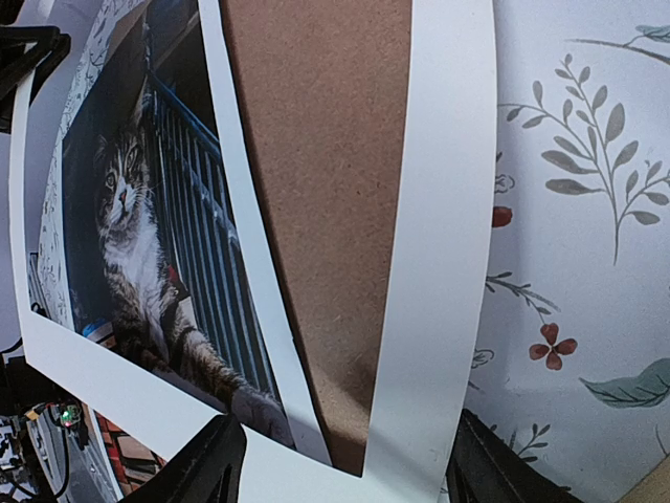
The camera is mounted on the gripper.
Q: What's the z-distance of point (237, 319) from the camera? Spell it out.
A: Six inches.
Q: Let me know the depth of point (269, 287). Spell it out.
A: Five inches.
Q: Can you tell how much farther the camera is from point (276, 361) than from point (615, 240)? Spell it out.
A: Two inches.
